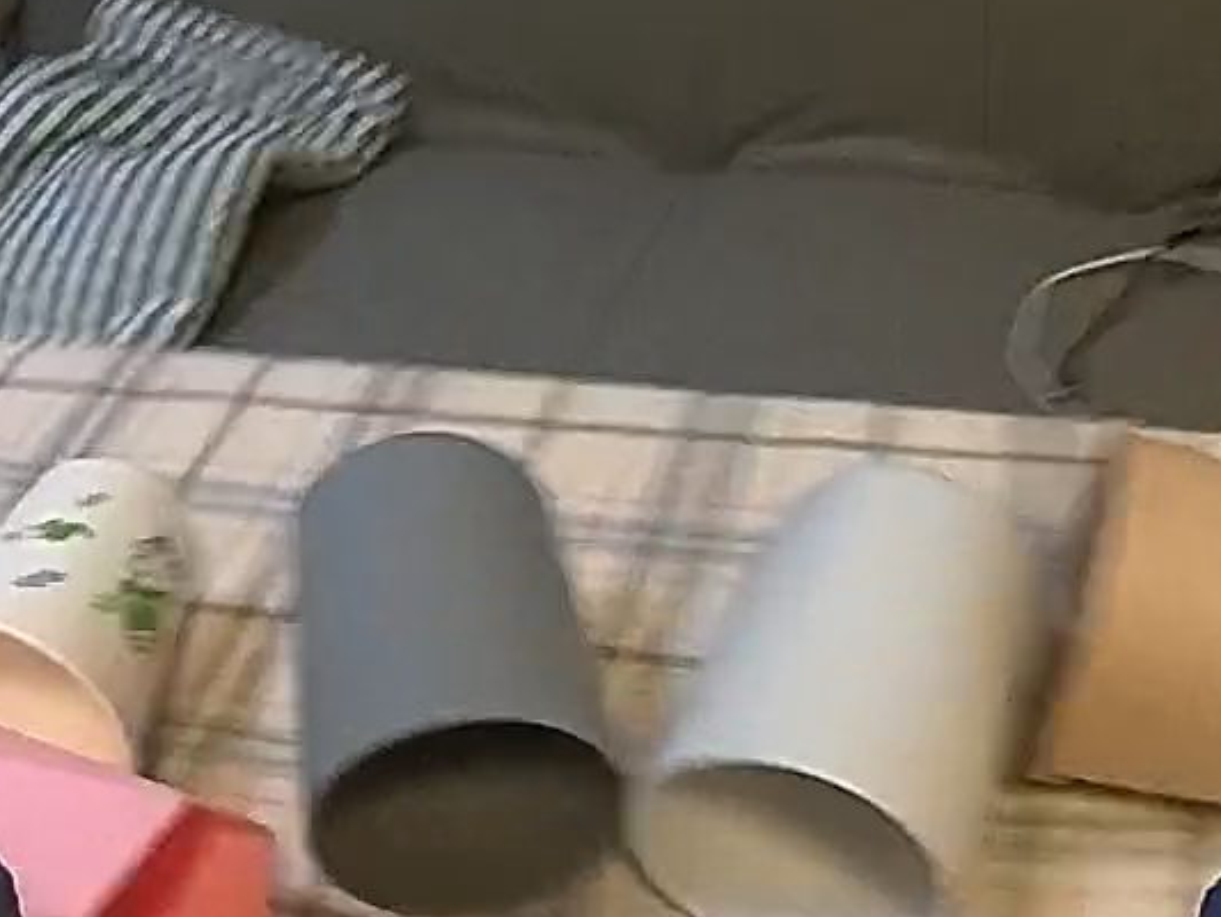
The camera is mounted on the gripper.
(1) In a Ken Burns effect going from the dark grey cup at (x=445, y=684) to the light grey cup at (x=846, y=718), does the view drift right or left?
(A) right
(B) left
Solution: A
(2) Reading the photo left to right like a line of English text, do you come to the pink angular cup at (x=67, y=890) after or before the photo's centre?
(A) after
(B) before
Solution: B
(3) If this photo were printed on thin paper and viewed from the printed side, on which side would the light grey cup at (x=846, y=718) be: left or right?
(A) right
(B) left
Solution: A
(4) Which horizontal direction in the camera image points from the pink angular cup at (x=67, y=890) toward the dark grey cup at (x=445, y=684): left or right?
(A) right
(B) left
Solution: A
